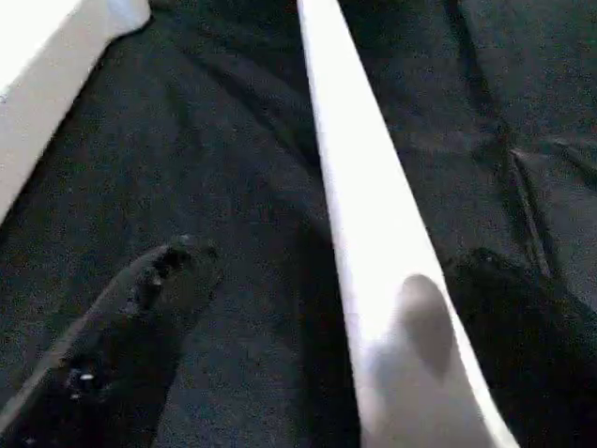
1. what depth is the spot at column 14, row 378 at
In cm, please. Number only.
13.8
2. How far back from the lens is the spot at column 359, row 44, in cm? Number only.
29.0
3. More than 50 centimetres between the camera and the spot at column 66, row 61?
No.
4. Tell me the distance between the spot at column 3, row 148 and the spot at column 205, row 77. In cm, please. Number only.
12.4
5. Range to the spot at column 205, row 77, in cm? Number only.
24.3
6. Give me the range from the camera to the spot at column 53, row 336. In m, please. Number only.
0.148
